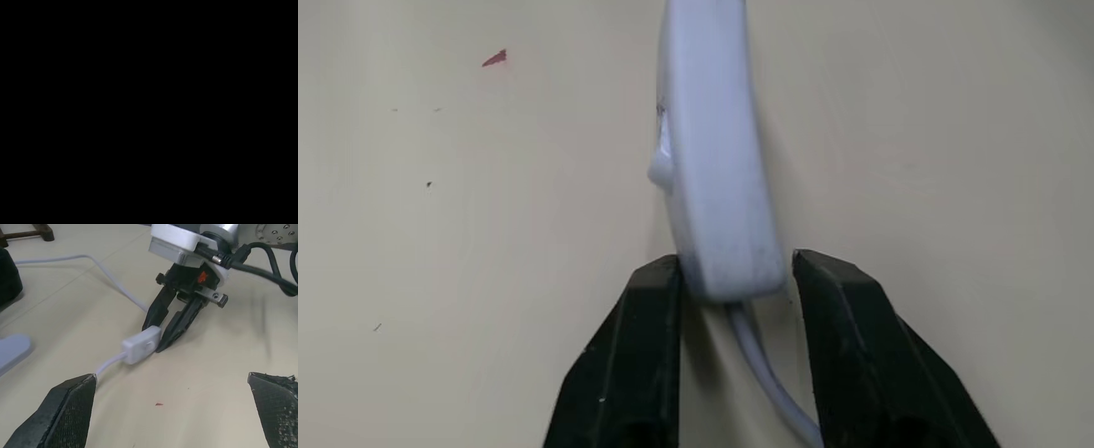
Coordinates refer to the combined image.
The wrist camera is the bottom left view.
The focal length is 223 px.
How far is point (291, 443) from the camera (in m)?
0.07
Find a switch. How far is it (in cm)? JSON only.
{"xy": [141, 344], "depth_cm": 23.3}
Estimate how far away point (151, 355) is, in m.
0.26
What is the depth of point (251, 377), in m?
0.10
